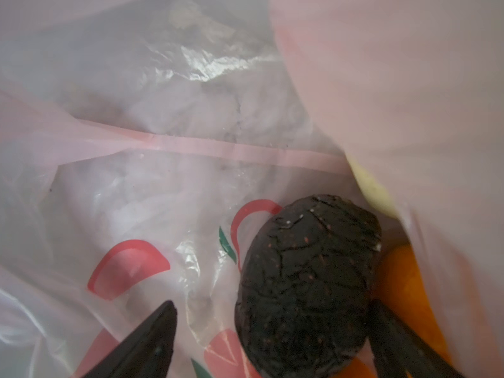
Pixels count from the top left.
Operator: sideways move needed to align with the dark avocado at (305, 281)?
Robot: right: 1.3 cm
